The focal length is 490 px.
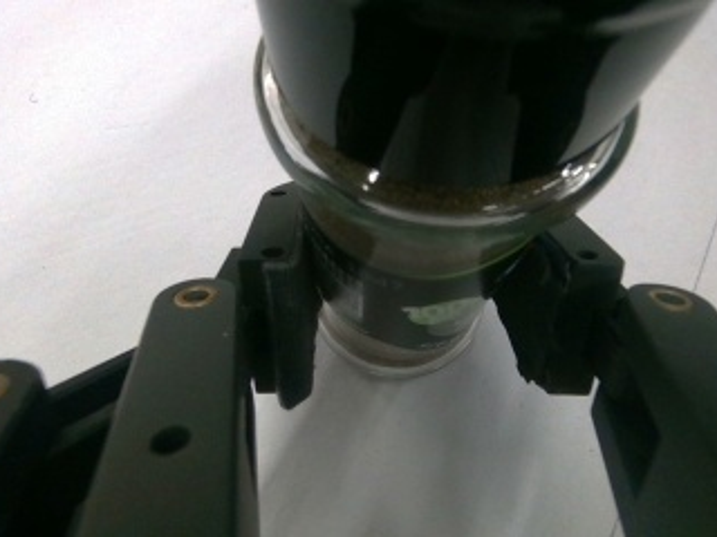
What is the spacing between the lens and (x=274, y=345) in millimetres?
67

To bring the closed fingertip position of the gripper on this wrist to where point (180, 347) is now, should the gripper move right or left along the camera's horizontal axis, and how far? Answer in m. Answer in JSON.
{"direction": "left", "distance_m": 0.026}

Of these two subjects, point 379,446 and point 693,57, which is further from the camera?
point 693,57

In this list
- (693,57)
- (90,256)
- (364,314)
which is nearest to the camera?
(364,314)

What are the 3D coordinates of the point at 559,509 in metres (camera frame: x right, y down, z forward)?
(0.044, 0.053, 0.105)

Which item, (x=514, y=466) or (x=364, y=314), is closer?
(x=364, y=314)

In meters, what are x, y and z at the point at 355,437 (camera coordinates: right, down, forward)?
(-0.001, 0.039, 0.111)

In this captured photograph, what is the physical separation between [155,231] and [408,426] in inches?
3.31

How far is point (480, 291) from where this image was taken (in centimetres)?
6.9

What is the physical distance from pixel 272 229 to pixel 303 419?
5.8 cm

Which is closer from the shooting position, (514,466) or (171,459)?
(171,459)

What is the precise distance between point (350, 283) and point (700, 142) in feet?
0.449

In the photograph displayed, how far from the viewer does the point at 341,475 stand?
10.8 centimetres

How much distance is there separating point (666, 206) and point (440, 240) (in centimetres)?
12.0

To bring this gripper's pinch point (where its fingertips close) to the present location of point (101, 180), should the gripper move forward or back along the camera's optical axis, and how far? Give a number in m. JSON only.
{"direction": "forward", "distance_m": 0.032}

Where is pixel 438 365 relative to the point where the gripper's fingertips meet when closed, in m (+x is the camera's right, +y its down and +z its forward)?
(0.010, 0.027, 0.006)

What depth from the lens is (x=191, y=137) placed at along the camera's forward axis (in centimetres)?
14.6

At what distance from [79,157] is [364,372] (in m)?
0.103

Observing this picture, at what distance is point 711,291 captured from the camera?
0.409 feet

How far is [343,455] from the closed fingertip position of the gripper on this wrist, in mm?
48

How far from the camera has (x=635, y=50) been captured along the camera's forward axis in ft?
0.097

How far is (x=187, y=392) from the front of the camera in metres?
0.043

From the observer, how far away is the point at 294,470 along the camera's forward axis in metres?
0.109

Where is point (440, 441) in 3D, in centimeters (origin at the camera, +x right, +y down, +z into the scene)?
(1.9, 4.0, 11.1)

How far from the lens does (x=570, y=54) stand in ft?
0.095

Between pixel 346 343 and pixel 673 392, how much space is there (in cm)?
6.3

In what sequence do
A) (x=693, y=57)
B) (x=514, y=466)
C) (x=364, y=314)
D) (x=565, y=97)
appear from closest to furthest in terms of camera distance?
(x=565, y=97), (x=364, y=314), (x=514, y=466), (x=693, y=57)
